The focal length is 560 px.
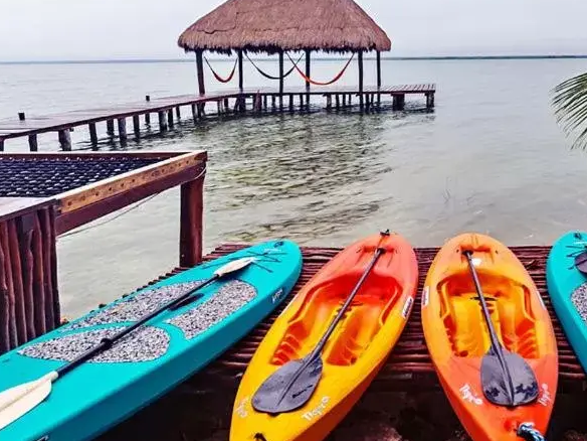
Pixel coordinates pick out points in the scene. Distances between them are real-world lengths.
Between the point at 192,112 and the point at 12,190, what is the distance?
21.9 m

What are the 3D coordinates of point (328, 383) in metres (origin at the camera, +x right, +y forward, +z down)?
(0.22, 3.40, 0.97)

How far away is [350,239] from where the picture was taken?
30.2 ft

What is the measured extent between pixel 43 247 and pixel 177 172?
6.11 feet

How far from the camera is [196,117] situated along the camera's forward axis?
2462 centimetres

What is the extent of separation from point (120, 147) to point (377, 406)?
665 inches

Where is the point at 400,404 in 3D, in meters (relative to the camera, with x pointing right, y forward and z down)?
(0.75, 3.89, 1.28)

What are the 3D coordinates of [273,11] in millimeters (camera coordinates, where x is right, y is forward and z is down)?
(-800, 24000, -8941)

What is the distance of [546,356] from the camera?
3443 mm

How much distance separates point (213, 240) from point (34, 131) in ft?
23.5

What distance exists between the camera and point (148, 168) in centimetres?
561

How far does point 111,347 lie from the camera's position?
403 centimetres

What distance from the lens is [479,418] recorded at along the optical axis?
2912 mm

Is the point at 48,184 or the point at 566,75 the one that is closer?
the point at 48,184

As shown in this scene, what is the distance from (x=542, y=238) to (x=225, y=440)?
23.3 feet

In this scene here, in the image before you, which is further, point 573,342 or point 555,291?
point 555,291

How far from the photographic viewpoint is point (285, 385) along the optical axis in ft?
11.1

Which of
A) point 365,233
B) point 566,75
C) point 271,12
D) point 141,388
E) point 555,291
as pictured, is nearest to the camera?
point 141,388

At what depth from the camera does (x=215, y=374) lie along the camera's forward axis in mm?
4058

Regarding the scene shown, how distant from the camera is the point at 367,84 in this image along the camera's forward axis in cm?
6728

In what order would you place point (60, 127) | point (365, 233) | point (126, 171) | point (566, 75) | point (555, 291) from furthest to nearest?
point (566, 75) > point (60, 127) > point (365, 233) > point (126, 171) > point (555, 291)

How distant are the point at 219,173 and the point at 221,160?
1630 mm

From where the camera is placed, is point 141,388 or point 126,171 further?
point 126,171
